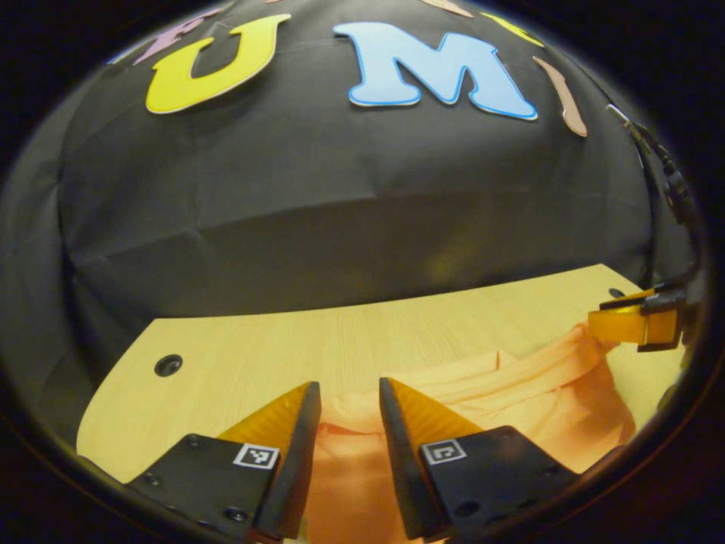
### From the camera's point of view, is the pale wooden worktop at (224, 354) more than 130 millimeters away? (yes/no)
yes

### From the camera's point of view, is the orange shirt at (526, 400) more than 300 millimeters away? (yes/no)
no

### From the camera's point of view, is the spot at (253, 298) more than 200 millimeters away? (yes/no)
yes

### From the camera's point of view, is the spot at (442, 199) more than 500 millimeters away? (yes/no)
no

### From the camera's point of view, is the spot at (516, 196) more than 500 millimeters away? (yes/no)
no

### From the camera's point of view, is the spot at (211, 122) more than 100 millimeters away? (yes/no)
yes

